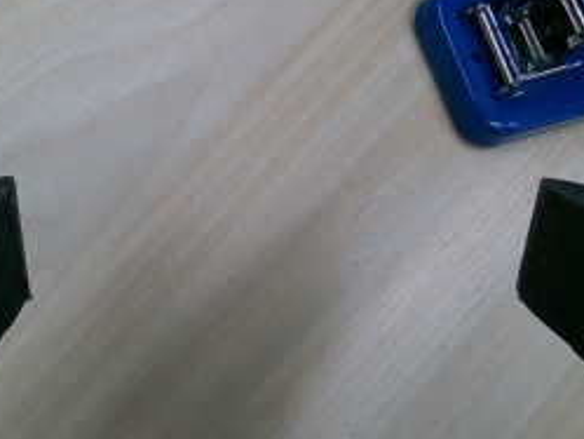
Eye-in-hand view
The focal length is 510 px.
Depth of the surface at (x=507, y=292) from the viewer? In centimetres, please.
15.3 centimetres.

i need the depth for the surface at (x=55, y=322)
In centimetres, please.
12.5 centimetres.

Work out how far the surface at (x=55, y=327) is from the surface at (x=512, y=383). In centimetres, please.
12.4 centimetres.

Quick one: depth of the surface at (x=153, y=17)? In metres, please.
0.141 metres.

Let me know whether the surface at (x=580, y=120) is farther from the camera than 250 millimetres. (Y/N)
N.

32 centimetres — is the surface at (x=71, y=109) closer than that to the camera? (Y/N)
Y.

